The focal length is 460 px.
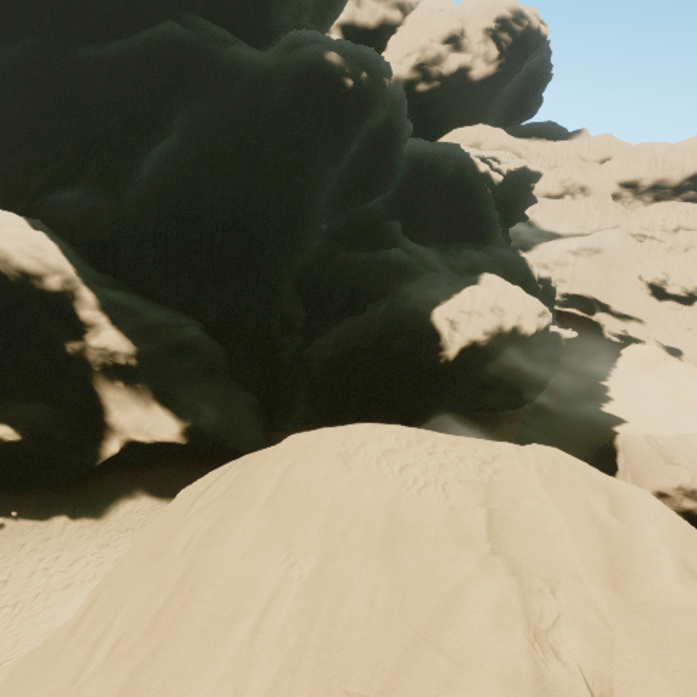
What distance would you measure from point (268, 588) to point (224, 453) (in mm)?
20479

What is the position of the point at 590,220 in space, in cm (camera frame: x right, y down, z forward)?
(3593, -1928, 7025)

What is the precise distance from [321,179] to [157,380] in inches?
689

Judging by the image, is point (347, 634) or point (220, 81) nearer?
point (347, 634)

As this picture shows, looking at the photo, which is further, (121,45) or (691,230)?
(691,230)

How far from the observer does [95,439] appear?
22137 millimetres

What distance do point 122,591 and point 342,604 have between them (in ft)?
14.8

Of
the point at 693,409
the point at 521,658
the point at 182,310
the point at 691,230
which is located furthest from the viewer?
the point at 691,230

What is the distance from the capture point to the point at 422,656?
4.59 meters

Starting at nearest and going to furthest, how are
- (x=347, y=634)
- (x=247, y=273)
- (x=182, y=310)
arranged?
(x=347, y=634) → (x=182, y=310) → (x=247, y=273)

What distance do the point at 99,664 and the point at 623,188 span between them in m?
89.6

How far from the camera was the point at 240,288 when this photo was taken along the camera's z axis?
32.3 m

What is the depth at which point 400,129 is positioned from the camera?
37184 mm

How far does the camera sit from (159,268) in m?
30.6

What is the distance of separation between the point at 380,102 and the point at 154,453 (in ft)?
95.0

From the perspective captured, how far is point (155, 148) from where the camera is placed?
102 feet

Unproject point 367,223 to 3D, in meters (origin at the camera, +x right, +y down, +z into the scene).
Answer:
(1.58, -11.02, 40.14)

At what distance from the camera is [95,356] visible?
2332cm

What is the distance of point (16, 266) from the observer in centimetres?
2171

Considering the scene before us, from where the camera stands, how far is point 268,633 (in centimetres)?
576

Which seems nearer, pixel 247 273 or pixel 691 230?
pixel 247 273

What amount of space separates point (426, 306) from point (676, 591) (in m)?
25.3

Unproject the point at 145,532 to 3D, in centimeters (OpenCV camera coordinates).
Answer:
(-424, 382, 940)
